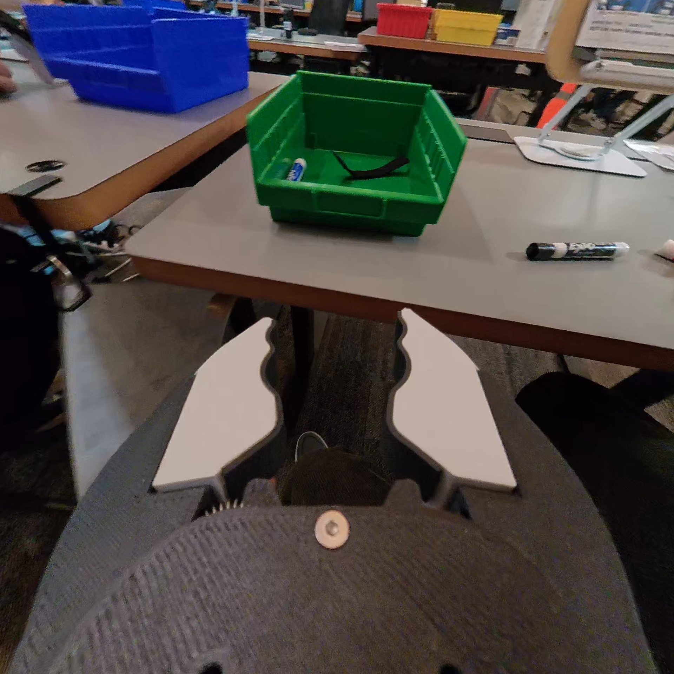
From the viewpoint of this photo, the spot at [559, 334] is 26.2 centimeters away.
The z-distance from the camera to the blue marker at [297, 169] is 40.4 centimeters.
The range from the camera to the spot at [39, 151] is 32.8 centimeters.
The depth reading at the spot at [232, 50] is 53.9 centimeters.
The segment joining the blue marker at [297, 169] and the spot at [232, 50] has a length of 36.4 centimeters.
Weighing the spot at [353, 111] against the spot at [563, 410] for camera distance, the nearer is the spot at [563, 410].
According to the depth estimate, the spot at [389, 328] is 120.9 centimeters from the camera.
